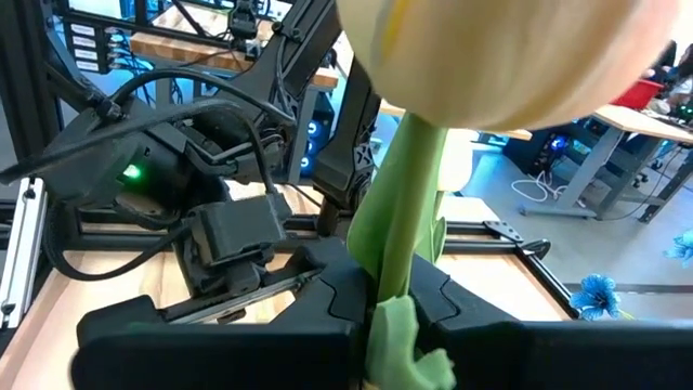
What depth would a depth sensor at the camera report for the cream tulip at <501, 65> in millimetres? No need to be exact. Roughly 59 millimetres
Would lining up on the cream tulip at <501, 65> mean heading right? Yes
In the gripper's own coordinates, how far up or down is the cream tulip at <501, 65> from its approach axis in millimetres? No need to be exact. 55 millimetres up
